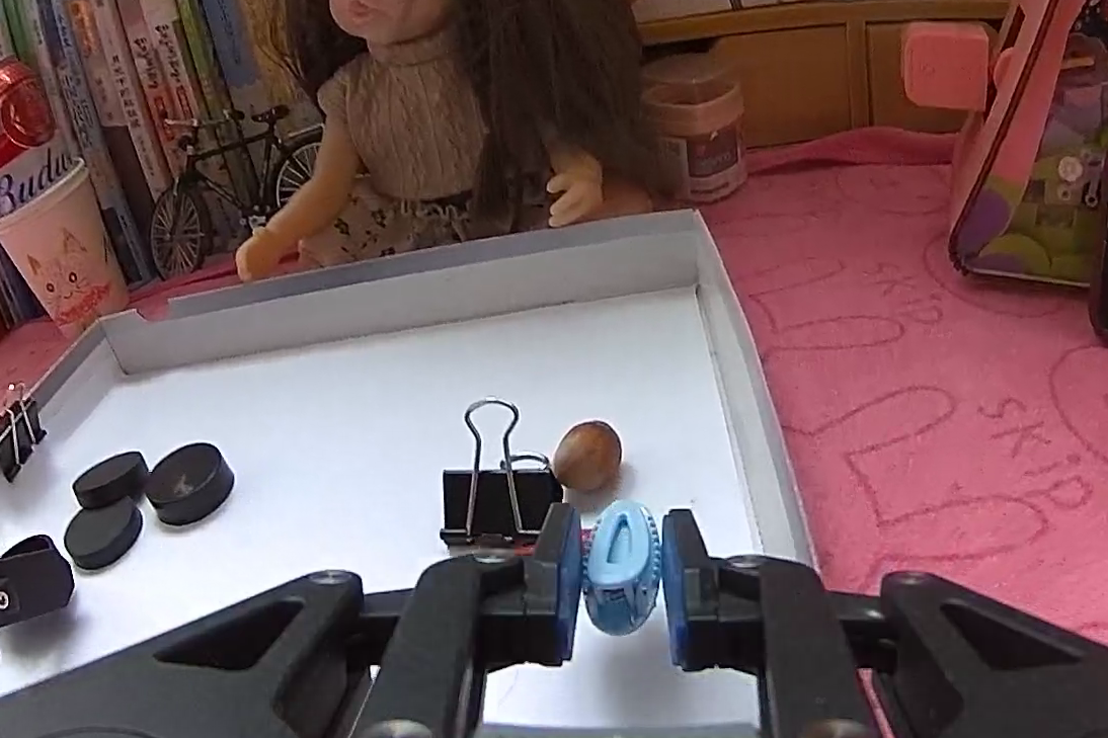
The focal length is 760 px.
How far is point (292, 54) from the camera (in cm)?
36.2
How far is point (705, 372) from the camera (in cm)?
26.8
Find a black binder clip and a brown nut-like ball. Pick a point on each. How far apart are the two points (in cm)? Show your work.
Black binder clip: at (489, 508), depth ≈ 21.3 cm
Brown nut-like ball: at (585, 463), depth ≈ 22.0 cm
Difference across the image ≈ 3.0 cm
Depth difference = 22.0 - 21.3 = 0.7 cm
Total distance = sqrt(difference across the image^2 + depth difference^2) = sqrt(3.0^2 + 0.7^2) = 3.1 cm
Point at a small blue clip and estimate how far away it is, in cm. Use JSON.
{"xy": [625, 581], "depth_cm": 11.7}
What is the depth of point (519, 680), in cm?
17.4
